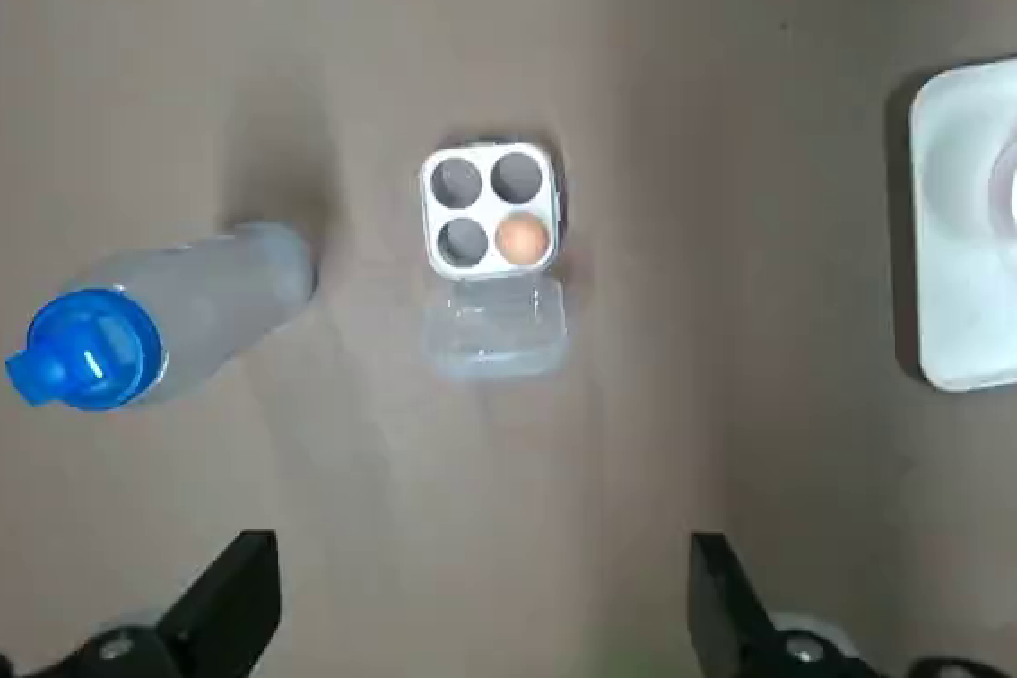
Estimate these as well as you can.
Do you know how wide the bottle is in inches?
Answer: 3.4 in
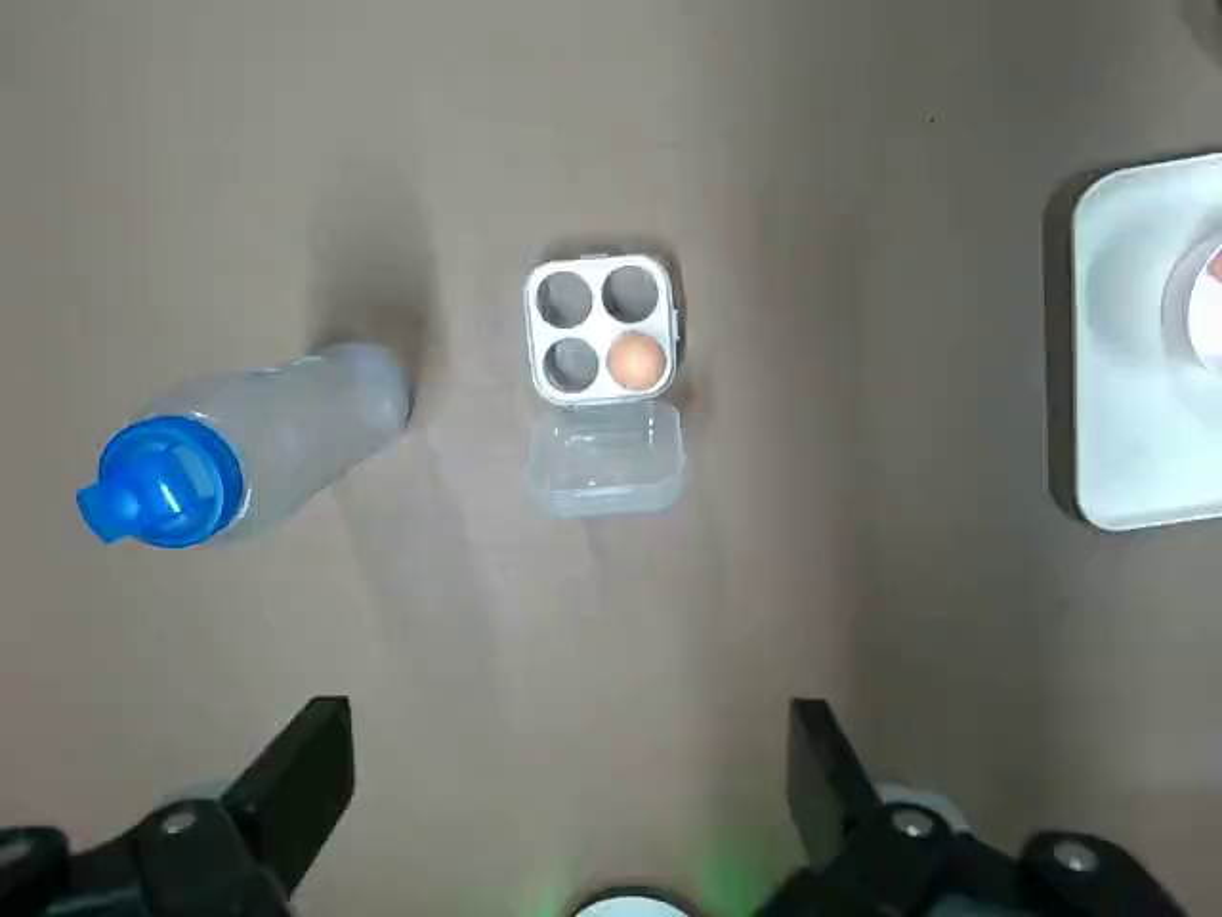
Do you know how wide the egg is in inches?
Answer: 1.4 in
